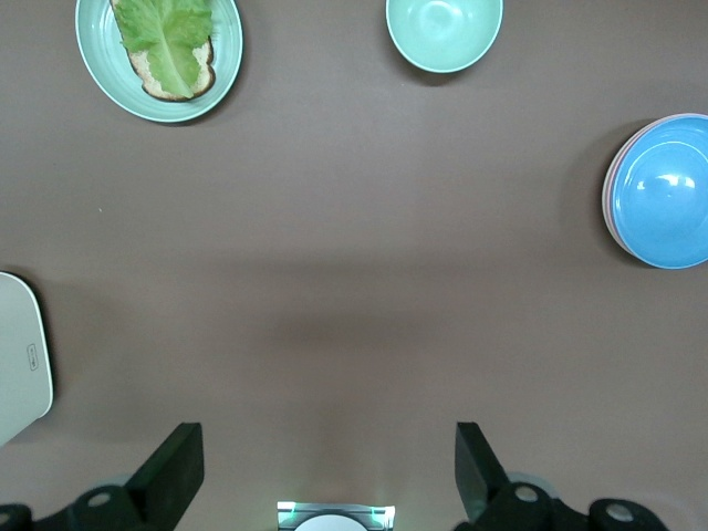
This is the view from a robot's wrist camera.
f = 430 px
d(the lettuce-topped plate near x=226, y=61, the pink-rimmed plate near x=607, y=197):
53.0 cm
the blue plate near x=665, y=190 camera depth:
58.3 cm
distance camera to the green bowl near x=444, y=31:
53.3 cm
lens-to-lettuce-topped plate near x=226, y=61 distance:
53.8 cm
the pink-rimmed plate near x=607, y=197 distance from viewpoint:
57.1 cm
estimated depth of the surface at x=22, y=126:
56.0 cm
est. distance the surface at x=176, y=206 to the green bowl near x=444, y=31:
41.8 cm
